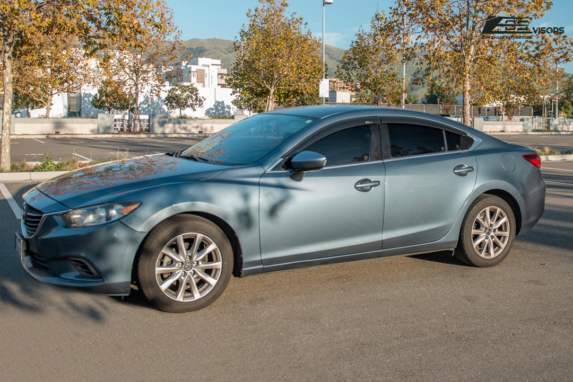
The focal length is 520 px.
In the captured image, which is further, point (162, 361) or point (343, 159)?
point (343, 159)

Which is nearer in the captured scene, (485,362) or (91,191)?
(485,362)

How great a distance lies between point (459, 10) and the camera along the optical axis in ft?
61.2

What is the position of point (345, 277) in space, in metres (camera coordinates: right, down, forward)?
(0.57, 0.83, 5.01)

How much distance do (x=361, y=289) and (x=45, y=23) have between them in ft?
31.3

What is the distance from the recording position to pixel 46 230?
381cm

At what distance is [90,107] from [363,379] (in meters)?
68.2

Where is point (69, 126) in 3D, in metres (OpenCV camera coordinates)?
(-13.63, -4.03, 32.88)

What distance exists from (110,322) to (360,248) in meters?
2.13

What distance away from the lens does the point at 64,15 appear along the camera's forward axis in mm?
12102

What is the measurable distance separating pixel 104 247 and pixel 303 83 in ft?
104

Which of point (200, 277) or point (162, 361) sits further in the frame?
point (200, 277)

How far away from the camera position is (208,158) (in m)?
4.75

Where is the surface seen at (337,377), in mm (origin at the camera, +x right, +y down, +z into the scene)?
(302, 1112, 3119)

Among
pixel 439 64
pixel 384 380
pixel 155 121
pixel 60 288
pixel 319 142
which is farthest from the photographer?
pixel 155 121

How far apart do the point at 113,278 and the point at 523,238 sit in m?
5.11

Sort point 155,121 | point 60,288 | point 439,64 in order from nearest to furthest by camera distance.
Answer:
point 60,288 → point 439,64 → point 155,121

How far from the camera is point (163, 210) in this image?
3.85 meters

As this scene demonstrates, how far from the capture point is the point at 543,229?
709 cm

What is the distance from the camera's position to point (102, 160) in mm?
14477

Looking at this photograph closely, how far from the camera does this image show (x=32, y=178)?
11.9 m

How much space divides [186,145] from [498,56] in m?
14.0

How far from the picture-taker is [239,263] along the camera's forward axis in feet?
13.8
